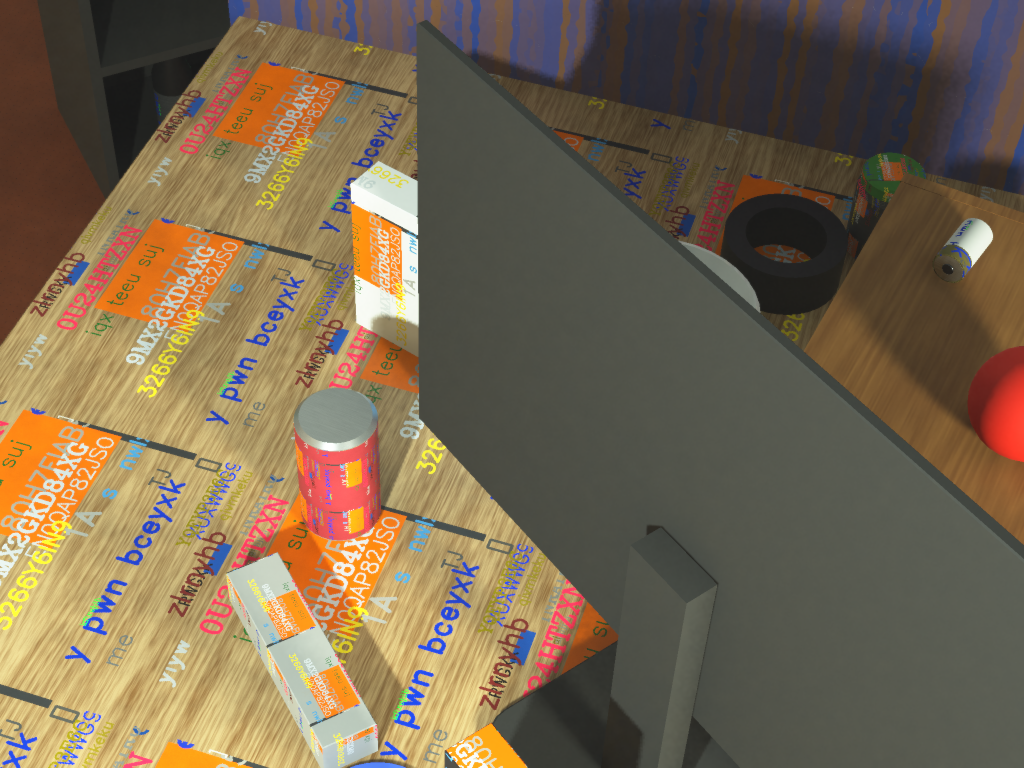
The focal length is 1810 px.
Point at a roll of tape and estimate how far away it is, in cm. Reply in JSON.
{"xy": [793, 231], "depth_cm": 173.2}
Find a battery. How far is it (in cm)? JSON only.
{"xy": [962, 250], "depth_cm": 134.7}
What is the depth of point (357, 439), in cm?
140.5
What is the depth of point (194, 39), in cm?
257.1
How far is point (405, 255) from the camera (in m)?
1.549
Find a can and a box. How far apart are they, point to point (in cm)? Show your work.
Can: pixel (338, 463), depth ~ 141.2 cm
Box: pixel (302, 663), depth ~ 136.2 cm
Offset in the image plane ~ 15.0 cm
Depth offset = 141.2 - 136.2 = 5.0 cm
Distance = sqrt(offset in the image plane**2 + depth offset**2) = sqrt(15.0**2 + 5.0**2) = 15.8 cm
